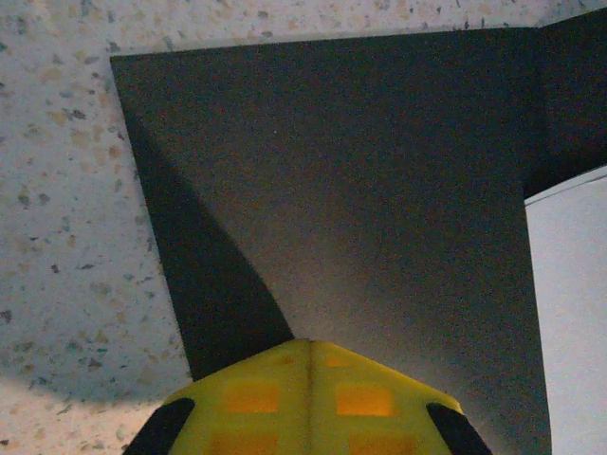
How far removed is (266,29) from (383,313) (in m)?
0.08

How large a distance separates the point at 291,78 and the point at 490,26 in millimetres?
68

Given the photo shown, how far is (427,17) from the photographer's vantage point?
10.3 centimetres

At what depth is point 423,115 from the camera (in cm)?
10.2

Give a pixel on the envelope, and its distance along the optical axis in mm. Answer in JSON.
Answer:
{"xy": [360, 190], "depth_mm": 96}

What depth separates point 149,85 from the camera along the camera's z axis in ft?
0.26

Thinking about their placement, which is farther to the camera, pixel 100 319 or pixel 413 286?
pixel 413 286

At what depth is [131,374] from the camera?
0.263ft

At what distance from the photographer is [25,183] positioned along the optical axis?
2.81 inches

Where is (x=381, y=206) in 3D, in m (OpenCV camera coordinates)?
(0.021, -0.006, 0.099)

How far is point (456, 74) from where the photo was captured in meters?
0.10

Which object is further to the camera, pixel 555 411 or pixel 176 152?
pixel 555 411

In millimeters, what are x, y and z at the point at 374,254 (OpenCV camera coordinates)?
(19, 7, 99)

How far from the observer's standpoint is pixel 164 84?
79 millimetres

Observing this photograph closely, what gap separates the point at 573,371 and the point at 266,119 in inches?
5.29

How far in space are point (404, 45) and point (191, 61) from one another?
0.06 m

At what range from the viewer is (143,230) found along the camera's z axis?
0.08 meters

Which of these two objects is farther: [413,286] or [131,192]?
[413,286]
